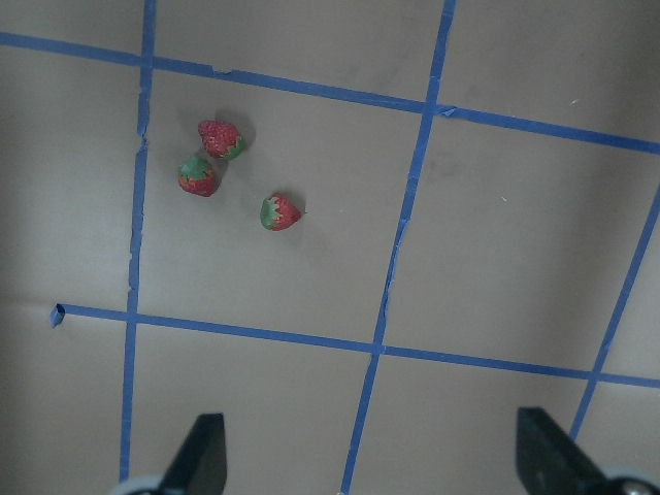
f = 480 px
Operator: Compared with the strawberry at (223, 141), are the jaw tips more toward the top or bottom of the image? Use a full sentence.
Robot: The jaw tips are nearer the bottom of the image than the strawberry at (223, 141).
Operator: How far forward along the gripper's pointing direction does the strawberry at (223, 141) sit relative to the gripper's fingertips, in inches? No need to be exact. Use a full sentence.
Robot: Counting only the direction the gripper points, the strawberry at (223, 141) is ahead of the jaw tips by 10 inches.
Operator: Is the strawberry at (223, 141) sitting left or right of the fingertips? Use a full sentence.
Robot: In this image, the strawberry at (223, 141) sits on the gripper's left.
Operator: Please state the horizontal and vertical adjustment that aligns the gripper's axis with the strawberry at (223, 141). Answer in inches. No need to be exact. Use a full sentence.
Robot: Aligning the claw with the strawberry at (223, 141) in gripper coordinates takes 4 inches left and 5 inches up.
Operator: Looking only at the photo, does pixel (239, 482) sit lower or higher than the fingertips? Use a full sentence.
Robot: Pixel (239, 482) is lower in the photo.
